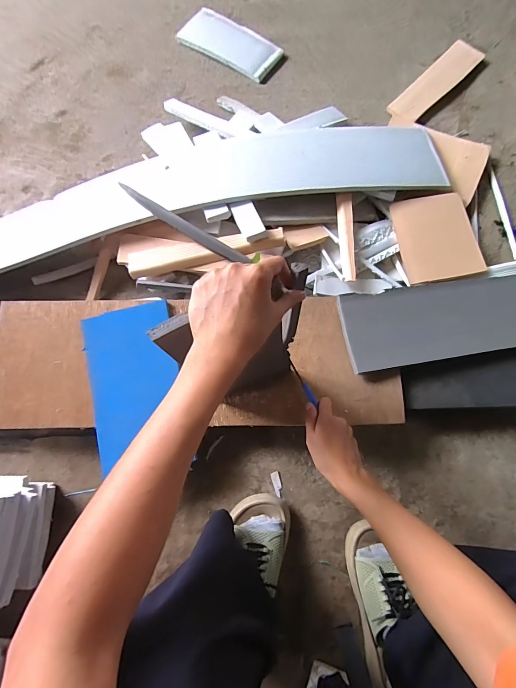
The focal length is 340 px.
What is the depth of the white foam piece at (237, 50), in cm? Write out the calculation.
Edges: (187, 21), (275, 67)
True span ≈ 24.4 cm
Apparent span = √((275 - 187)² + (67 - 21)²) = 99 px
Distance = focal length · true span / apparent span = 340 · 24.4 / 99 = 83.8 cm
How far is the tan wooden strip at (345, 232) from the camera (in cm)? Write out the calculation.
Edges: (343, 193), (348, 281)
True span ≈ 16.9 cm
Apparent span = √((348 - 343)² + (281 - 193)²) = 88 px
Distance = focal length · true span / apparent span = 340 · 16.9 / 88 = 65.3 cm
